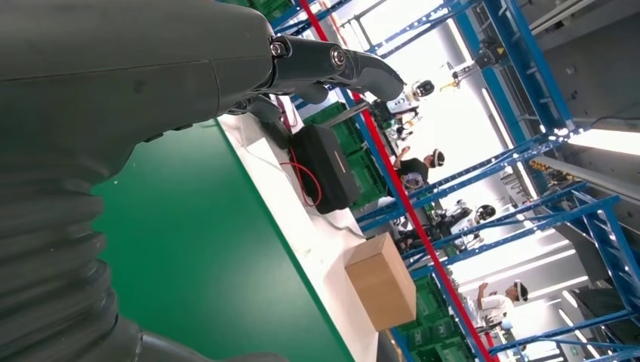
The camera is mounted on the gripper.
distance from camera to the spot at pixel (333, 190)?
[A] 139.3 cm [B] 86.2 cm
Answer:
[B]
